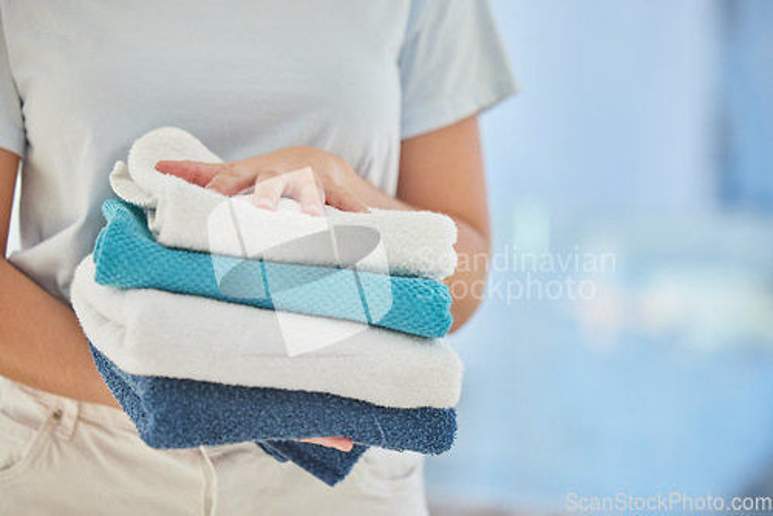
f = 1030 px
What's the overall length of the cream towel near (280, 226) (centimetres)?
Answer: 28.2
distance the stack of folded towel near (269, 317) and the cream towel near (280, 226)
Give it in centimetres.
Answer: 7.2
